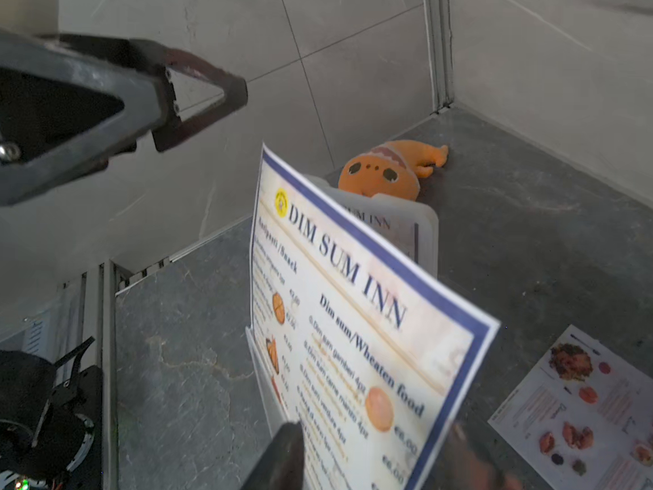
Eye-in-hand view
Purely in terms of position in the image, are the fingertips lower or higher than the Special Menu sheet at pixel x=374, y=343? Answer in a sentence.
The fingertips are lower in the image.
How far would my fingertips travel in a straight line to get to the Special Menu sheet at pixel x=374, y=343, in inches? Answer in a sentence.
The Special Menu sheet at pixel x=374, y=343 sits 1.6 inches from the gripper's fingertips.
